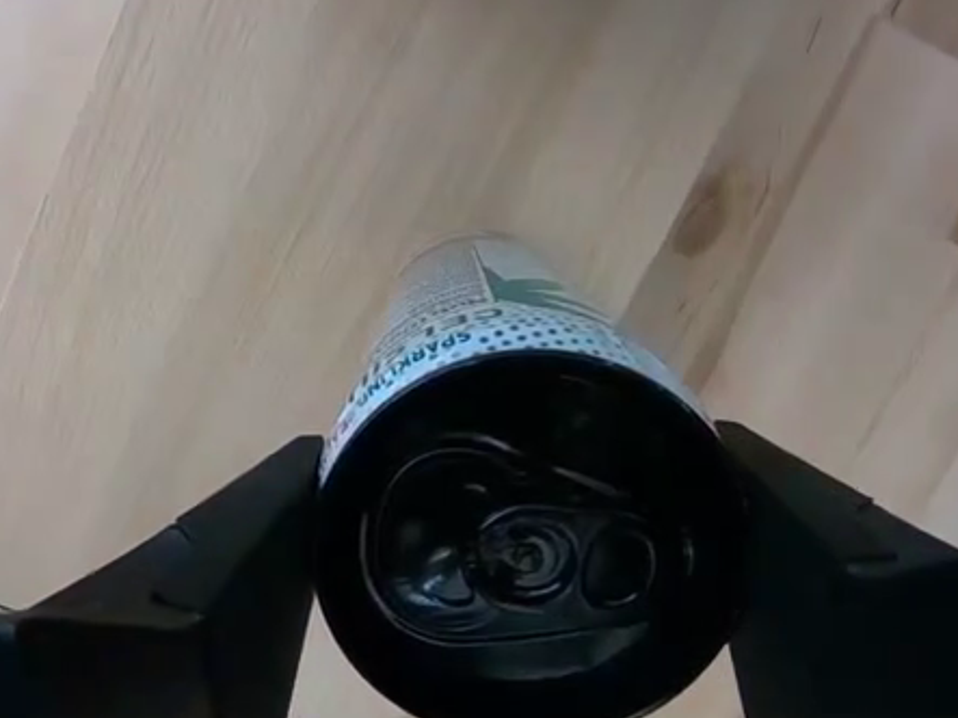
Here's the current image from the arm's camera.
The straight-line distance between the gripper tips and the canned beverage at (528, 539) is 1.9 cm.
